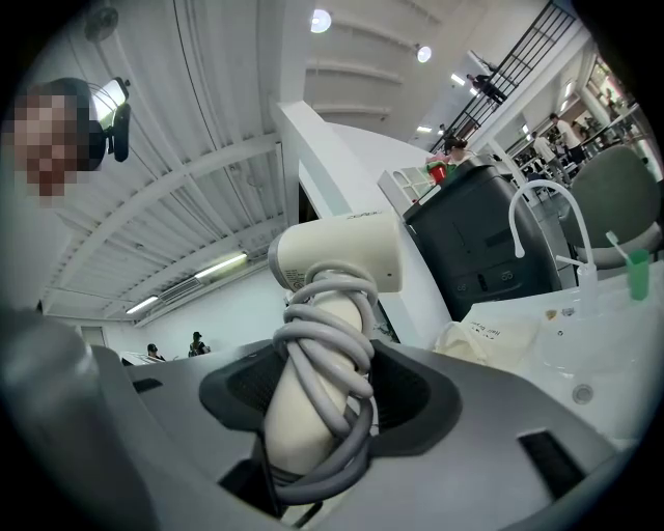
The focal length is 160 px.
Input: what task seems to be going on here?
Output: a robot or gripper seems to be handling a hair dryer near a sink.
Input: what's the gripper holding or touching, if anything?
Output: a hair dryer with its cord wrapped around it
Input: Depth estimate for point column 315, row 278, please. Roughly is fine. Reply in plain English.
Output: That's 11 cm.
Input: how far away is the dryer at column 334, row 260 from the camera in this shot
Roughly is fine. Reply in plain English.
Output: The dryer at column 334, row 260 sits about 10 cm away.
Input: what depth is point column 271, row 329 at
Roughly is fine. Reply in plain English.
Output: Roughly 358 cm.
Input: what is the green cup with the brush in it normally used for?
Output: holding a toothbrush or rinsing your mouth
